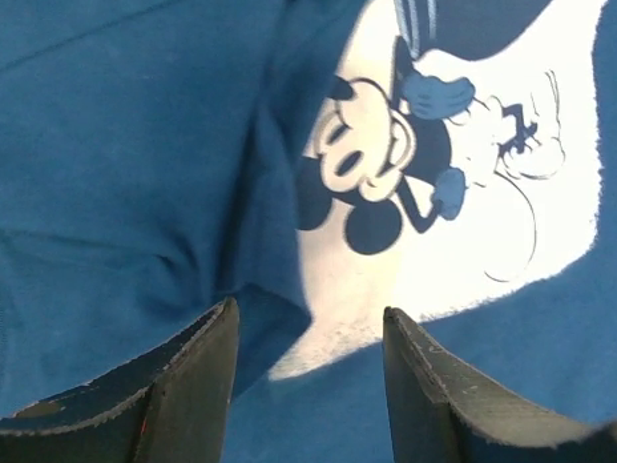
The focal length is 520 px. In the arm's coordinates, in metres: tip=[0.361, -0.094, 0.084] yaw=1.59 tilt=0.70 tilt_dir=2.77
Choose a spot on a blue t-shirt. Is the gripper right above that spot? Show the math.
Blue t-shirt: at (523, 170)
Where the gripper would land: (272, 266)
Error right in the picture ≈ 0.120 m
Error up in the picture ≈ 0.034 m
Picture right, in the arm's axes = (cos(yaw), sin(yaw)) = (cos(1.59), sin(1.59)) = (-0.019, 1.000)
Picture up, in the arm's axes = (-sin(yaw), cos(yaw)) = (-1.000, -0.019)
Move = error right × picture right + error up × picture up = 0.120 × (-0.019, 1.000) + 0.034 × (-1.000, -0.019) = (-0.036, 0.119) m
Goal = tip + move = (0.361, -0.094) + (-0.036, 0.119) = (0.325, 0.025) m
Distance to move = √((-0.036)² + 0.119²) = 0.124 m
Lined up (within 0.02 m)? 0.124 ≥ 0.02, so no
